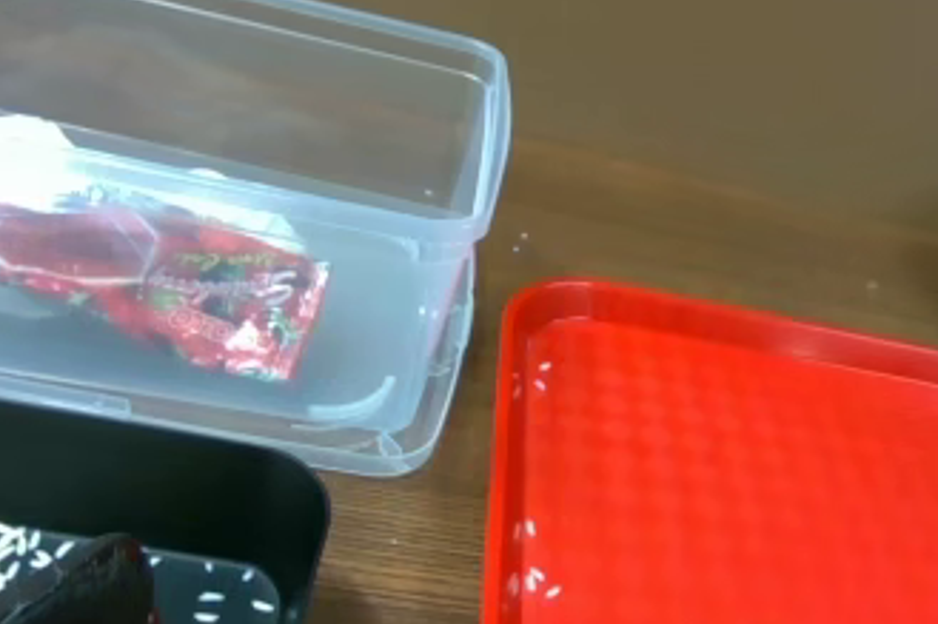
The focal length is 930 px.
Prompt: How far away is the red wrapper at (x=215, y=294) from the hand's fingertips? In centimeters, please.
Response: 23.9 centimeters.

